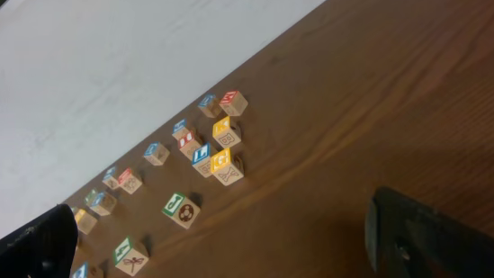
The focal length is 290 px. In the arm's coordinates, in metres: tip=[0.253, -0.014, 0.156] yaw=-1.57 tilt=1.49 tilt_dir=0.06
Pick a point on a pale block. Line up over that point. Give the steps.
Pale block: pixel (227, 166)
Spot straight below the gripper: below the picture
Error right in the picture: about -0.080 m
Error up in the picture: about 0.209 m
Picture right, in the arm's axes = (cos(yaw), sin(yaw)) = (cos(-1.57), sin(-1.57)) = (0.001, -1.000)
Picture up, in the arm's axes = (-sin(yaw), cos(yaw)) = (1.000, 0.001)
Move = error right * picture right + error up * picture up = -0.080 * (0.001, -1.000) + 0.209 * (1.000, 0.001) = (0.209, 0.080) m
New position = tip + move = (0.253, -0.014) + (0.209, 0.080) = (0.462, 0.066) m
Distance to move = sqrt(0.209^2 + 0.080^2) = 0.224 m
Already lined up (within 0.02 m)? 0.224 >= 0.02, so no
